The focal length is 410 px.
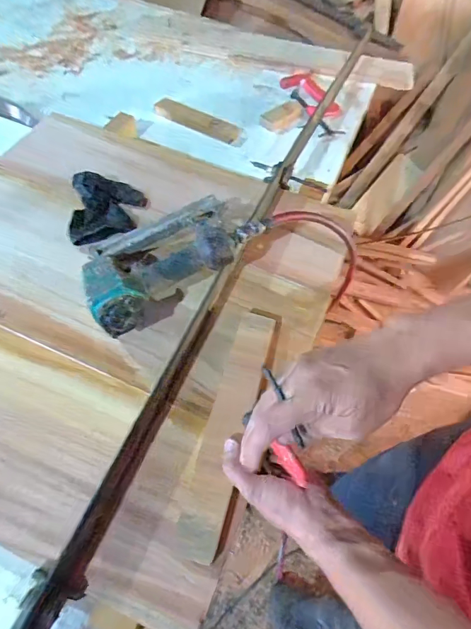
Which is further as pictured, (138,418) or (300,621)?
(300,621)

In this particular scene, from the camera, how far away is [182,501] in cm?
43.7

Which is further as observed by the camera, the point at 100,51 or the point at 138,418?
the point at 100,51

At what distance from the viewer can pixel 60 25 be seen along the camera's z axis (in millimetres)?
1072

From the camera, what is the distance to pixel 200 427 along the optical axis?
490 mm

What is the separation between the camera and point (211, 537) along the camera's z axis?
1.356 ft

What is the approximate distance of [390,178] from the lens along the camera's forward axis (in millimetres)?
1879

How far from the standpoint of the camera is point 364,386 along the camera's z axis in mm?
309

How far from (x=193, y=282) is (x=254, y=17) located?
1.596m

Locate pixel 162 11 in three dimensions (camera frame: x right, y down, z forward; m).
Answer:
(-0.205, -0.848, 1.137)

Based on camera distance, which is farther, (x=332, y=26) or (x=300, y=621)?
(x=332, y=26)

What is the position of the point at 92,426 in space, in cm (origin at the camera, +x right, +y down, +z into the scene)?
(-16.7, 13.2, 47.7)

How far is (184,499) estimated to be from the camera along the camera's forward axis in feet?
1.430

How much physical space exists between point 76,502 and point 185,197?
18.87 inches

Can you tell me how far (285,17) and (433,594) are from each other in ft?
6.405

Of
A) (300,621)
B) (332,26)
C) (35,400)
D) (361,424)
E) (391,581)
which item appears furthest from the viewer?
(332,26)

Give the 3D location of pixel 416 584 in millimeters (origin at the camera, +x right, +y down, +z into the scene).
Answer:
(153, 227, 341)

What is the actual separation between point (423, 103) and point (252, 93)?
1129 millimetres

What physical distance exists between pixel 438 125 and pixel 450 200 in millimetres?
437

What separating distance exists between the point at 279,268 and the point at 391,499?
1.527ft

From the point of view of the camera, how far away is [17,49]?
985 millimetres

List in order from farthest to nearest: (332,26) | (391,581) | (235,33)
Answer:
(332,26) > (235,33) > (391,581)

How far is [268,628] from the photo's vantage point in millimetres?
1065
